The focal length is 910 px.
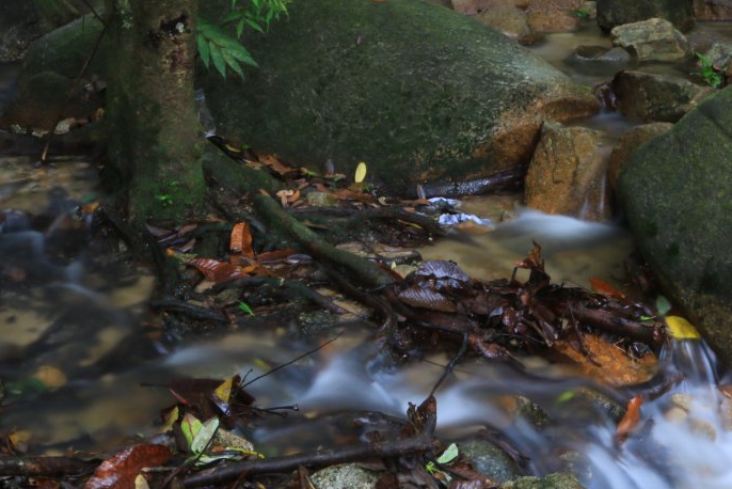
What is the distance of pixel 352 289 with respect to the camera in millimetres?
4716

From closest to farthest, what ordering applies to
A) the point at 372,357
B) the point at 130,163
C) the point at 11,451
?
the point at 11,451
the point at 372,357
the point at 130,163

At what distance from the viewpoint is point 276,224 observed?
205 inches

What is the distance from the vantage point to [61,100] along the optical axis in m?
6.55

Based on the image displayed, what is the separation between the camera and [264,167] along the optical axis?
6.10m

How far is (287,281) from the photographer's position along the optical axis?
15.6 ft

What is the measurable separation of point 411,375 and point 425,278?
609 millimetres

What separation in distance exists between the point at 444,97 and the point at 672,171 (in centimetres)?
176

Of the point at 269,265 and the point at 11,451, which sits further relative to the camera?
the point at 269,265

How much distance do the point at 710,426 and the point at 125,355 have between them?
113 inches

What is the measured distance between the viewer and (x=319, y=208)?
558 centimetres

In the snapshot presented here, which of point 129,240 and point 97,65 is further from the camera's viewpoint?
point 97,65

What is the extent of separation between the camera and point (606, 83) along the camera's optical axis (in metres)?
7.19

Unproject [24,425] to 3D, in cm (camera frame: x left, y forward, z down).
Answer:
(142, 387, 76)

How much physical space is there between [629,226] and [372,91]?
1940mm

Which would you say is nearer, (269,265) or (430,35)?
(269,265)

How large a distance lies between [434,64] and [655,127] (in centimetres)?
156

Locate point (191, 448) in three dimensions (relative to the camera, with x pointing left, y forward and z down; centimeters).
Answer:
(66, 351, 78)

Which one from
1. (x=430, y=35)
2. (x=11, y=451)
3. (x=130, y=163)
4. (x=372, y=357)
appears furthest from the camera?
(x=430, y=35)

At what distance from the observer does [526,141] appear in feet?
20.5

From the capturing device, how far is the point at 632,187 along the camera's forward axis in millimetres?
5141

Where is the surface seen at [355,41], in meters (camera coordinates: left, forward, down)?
(0.07, 6.45, -1.42)

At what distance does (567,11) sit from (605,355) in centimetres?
615
